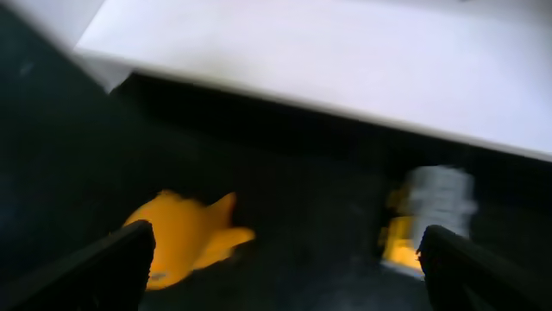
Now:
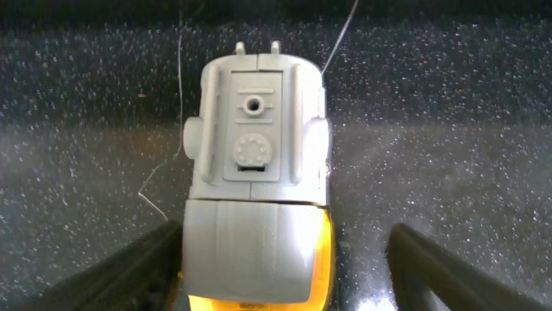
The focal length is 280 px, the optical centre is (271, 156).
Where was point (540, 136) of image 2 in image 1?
out of view
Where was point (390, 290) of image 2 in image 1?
on the gripper
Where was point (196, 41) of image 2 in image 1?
[375, 142]
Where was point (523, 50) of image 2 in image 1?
out of view
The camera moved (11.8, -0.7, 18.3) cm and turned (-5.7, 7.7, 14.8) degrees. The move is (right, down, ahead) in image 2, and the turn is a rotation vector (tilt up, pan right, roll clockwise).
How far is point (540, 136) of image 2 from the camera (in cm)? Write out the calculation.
Same point in image 1: out of view, so can't triangulate
Depth by eye ~ 15.3 cm
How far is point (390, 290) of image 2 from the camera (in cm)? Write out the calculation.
Same point in image 1: it moves with the camera, so can't triangulate
Depth by eye ~ 6.9 cm
